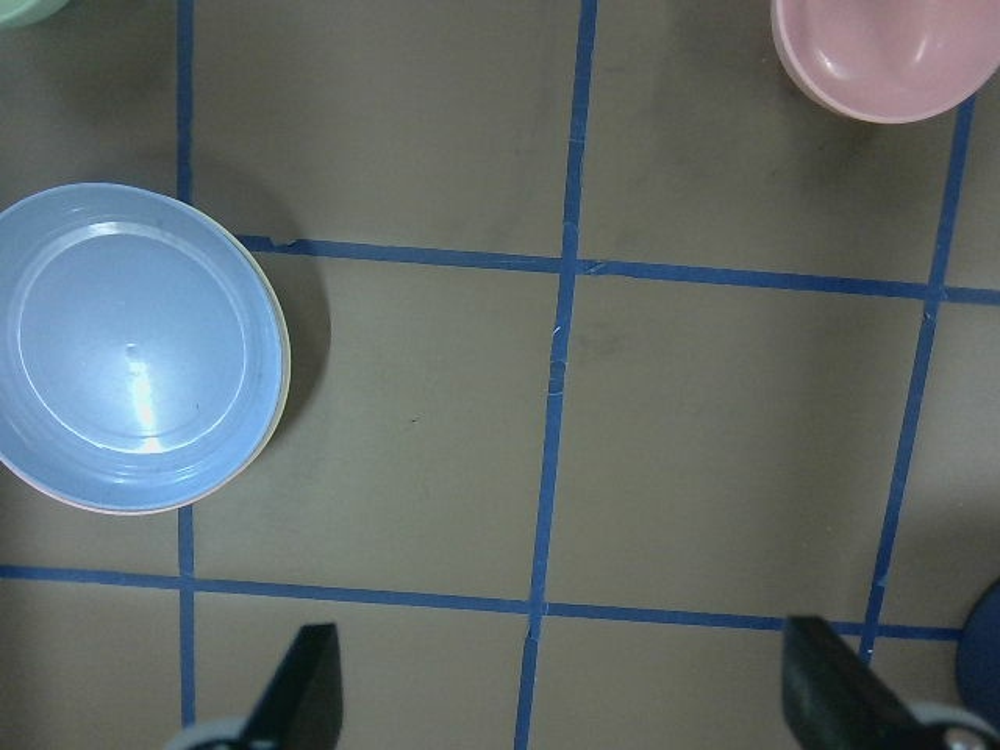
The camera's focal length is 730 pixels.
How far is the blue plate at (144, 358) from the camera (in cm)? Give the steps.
Actual size ≈ 20.0 cm
Edge pixels: (144, 191), (144, 511)
Size in the image = 511 − 191 = 320 px
Distance from the camera = focal length × actual size ÷ size in the image = 730 × 20.0 ÷ 320 = 45.6 cm
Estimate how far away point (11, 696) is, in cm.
53.1
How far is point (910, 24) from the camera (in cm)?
42.8
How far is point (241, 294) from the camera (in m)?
0.455
